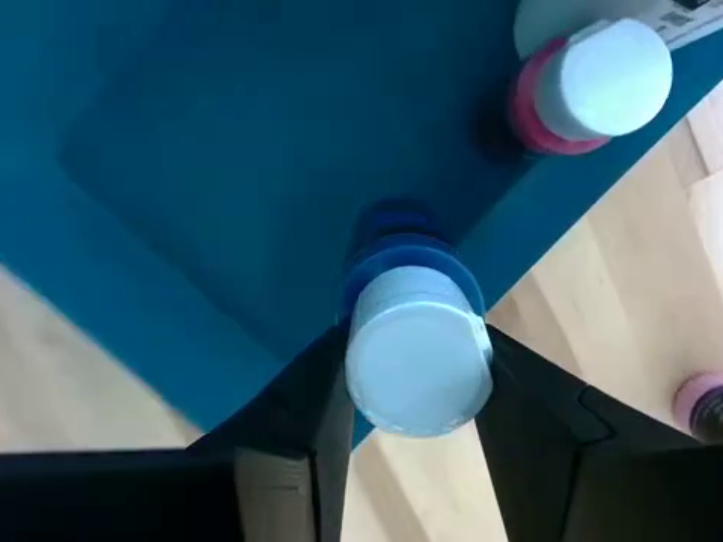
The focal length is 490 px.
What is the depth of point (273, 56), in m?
0.214
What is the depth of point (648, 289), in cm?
22.9
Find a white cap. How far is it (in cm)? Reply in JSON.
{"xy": [419, 347], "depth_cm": 8.6}
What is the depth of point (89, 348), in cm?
23.8
